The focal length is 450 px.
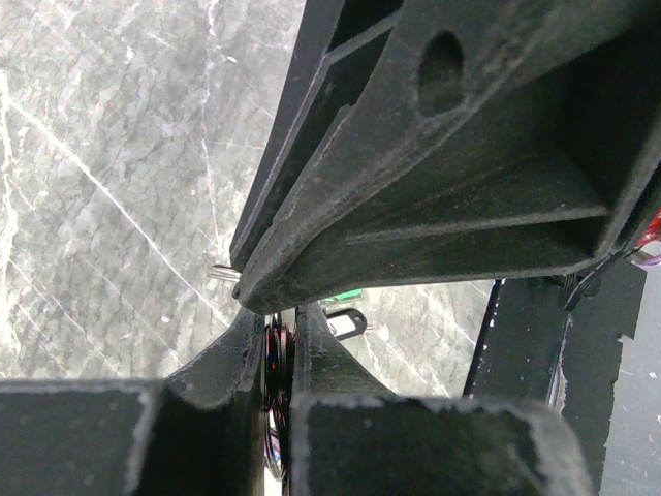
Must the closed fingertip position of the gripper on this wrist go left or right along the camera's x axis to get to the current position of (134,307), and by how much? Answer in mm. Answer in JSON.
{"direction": "left", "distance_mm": 125}

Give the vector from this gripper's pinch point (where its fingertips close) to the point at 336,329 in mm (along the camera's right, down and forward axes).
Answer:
(18, 41, 181)

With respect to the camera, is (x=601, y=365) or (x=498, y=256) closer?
(x=498, y=256)

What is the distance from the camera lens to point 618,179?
7.1 centimetres

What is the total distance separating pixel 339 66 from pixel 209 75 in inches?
13.32

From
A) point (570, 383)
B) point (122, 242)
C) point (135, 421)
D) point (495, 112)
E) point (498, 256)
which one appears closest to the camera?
point (135, 421)

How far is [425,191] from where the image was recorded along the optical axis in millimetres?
82

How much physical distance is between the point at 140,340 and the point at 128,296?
1.30 inches

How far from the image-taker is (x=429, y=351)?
0.346m

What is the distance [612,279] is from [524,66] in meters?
0.417

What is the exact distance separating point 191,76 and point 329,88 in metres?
0.337

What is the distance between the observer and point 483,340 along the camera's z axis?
14.12 inches

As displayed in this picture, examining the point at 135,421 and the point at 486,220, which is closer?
the point at 135,421

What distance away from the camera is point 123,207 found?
1.072ft

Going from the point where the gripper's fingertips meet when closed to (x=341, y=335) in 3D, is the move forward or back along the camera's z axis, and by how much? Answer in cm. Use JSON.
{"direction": "forward", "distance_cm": 18.1}

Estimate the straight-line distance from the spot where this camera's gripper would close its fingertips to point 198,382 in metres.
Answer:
0.074

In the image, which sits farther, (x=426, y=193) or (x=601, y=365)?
(x=601, y=365)

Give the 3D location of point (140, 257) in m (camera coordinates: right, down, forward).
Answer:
(-0.139, 0.007, 0.319)

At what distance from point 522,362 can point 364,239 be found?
320 mm

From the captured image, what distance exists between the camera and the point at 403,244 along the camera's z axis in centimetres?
10.0

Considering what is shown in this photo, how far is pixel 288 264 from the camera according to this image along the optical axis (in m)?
0.091

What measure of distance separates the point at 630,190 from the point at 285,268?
0.061 metres

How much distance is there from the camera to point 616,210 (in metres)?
0.076

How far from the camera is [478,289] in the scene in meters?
0.370

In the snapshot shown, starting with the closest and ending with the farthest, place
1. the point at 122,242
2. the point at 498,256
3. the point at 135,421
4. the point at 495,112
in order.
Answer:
the point at 135,421
the point at 495,112
the point at 498,256
the point at 122,242

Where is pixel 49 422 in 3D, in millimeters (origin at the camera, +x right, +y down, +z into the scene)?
(-21, 13, 31)

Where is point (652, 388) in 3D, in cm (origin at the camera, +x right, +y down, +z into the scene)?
(26.3, 11.5, 37.5)
